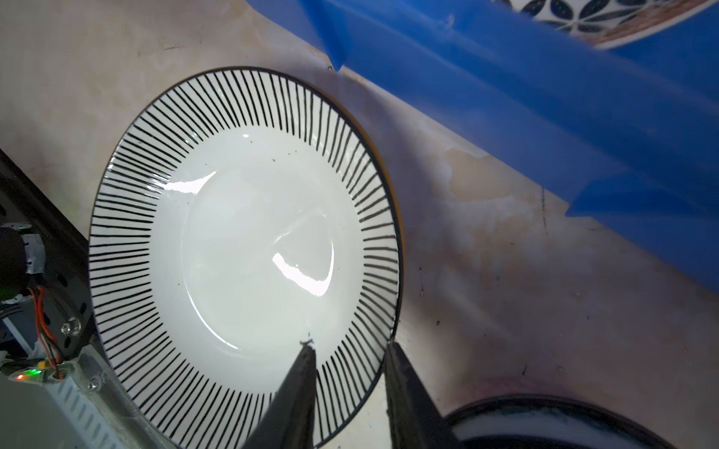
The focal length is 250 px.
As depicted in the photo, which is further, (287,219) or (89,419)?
(89,419)

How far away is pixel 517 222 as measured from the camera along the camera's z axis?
0.144 m

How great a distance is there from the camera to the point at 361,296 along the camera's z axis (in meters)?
0.143

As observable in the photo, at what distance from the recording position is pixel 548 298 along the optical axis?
140 mm

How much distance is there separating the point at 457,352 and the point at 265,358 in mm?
124

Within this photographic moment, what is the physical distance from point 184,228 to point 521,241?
0.229 metres

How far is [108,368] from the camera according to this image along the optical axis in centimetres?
21.9

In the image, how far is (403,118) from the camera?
0.530 ft

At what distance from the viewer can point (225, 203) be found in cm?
18.6

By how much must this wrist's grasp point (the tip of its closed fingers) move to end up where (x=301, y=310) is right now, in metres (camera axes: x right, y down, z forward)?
(-0.031, 0.011, 0.075)

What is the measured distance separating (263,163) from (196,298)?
10.8 cm

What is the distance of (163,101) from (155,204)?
6.9 cm

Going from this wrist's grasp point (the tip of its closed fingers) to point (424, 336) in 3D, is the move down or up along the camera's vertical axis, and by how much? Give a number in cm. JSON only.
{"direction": "down", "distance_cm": 2.2}

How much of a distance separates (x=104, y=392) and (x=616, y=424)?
1.100 feet

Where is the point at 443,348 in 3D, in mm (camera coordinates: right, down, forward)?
(58, 78, 153)

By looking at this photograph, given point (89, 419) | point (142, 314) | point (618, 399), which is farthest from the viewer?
point (89, 419)

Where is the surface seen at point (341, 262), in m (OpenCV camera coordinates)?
(-0.004, 0.029, 0.155)

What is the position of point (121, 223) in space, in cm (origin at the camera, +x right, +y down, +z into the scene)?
(-15.7, 0.7, 17.4)

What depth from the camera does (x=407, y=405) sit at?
0.210ft

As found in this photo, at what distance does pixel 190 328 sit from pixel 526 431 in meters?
0.200

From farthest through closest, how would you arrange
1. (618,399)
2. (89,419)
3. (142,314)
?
1. (89,419)
2. (142,314)
3. (618,399)

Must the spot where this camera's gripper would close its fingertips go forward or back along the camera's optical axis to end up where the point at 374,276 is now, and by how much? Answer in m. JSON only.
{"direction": "forward", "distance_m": 0.041}

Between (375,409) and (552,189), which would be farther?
(375,409)

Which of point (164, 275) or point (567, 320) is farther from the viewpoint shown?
point (164, 275)

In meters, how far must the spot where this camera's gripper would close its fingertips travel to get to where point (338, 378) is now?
0.052

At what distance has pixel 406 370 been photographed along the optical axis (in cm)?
7.6

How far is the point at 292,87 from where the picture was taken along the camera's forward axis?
0.135 meters
